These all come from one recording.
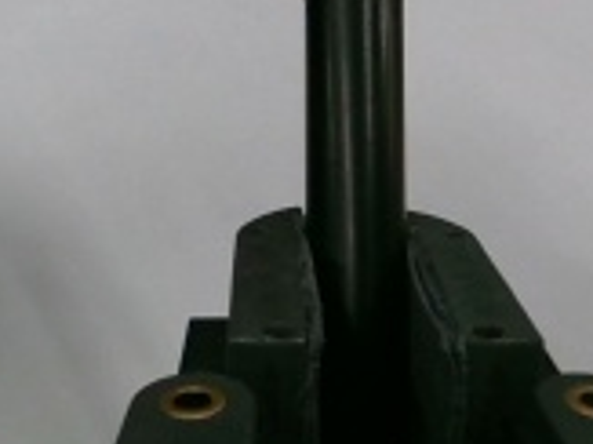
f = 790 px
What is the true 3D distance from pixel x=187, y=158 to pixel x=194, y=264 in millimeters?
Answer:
56 millimetres.
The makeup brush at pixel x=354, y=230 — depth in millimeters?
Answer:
83 millimetres.
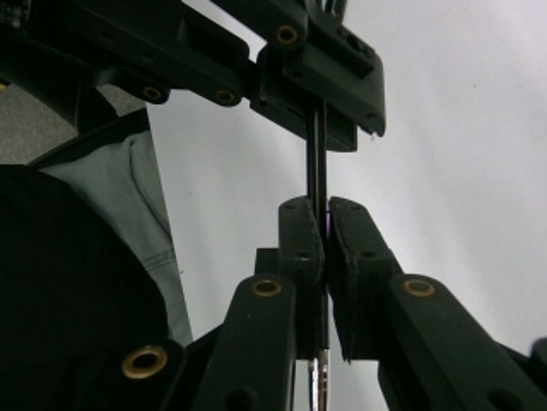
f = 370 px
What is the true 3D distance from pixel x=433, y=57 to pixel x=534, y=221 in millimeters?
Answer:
96 millimetres.
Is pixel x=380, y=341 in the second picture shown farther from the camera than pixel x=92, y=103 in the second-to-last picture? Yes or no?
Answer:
No.
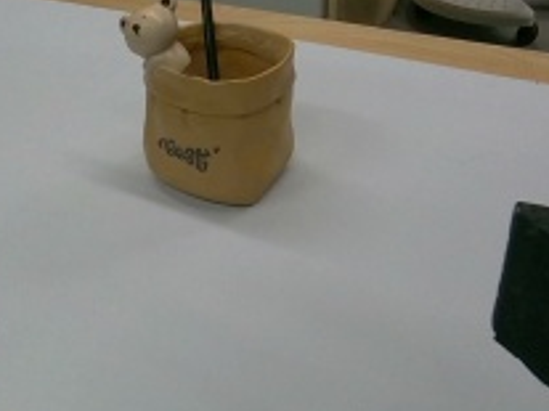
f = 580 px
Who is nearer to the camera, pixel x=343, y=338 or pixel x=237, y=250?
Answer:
Pixel x=343, y=338.
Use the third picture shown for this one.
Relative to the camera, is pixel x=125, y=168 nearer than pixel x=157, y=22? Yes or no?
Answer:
No.
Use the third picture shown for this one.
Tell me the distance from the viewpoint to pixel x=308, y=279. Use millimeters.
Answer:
274 millimetres.
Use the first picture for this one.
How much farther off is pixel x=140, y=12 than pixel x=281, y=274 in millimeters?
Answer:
295 millimetres.
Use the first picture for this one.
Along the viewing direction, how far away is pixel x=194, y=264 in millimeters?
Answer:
256 millimetres.
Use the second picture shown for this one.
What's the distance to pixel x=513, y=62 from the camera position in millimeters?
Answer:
181 millimetres.
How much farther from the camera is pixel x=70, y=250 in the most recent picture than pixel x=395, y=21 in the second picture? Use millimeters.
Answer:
86 millimetres.
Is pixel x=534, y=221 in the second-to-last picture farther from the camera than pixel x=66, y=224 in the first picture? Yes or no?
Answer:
No.
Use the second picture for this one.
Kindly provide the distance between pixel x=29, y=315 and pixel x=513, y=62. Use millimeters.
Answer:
312 millimetres.
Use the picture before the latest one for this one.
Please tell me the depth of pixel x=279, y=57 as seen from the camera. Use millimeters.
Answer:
113 millimetres.
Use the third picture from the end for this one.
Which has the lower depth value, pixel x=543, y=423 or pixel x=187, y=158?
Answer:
Pixel x=543, y=423.
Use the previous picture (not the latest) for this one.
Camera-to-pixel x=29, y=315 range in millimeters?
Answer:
236 millimetres.
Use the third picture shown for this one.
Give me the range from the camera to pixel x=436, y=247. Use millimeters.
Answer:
292 millimetres.
